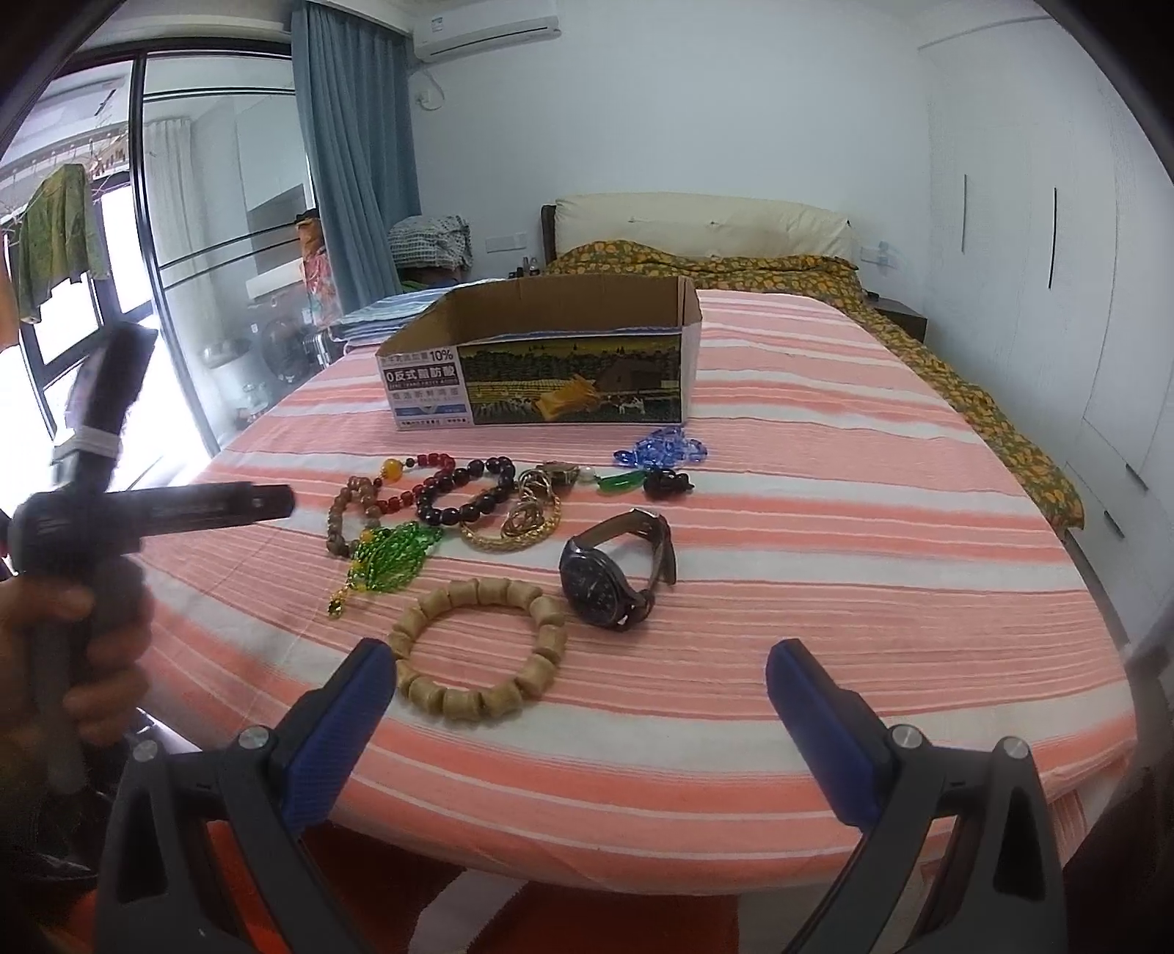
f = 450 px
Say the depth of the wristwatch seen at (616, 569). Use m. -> 0.205 metres or so.
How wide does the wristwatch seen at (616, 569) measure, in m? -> I'd put it at 0.064 metres.
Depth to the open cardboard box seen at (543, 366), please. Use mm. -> Looks like 355 millimetres.
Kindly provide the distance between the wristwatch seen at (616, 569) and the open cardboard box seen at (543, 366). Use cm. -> About 21.3 centimetres apart.
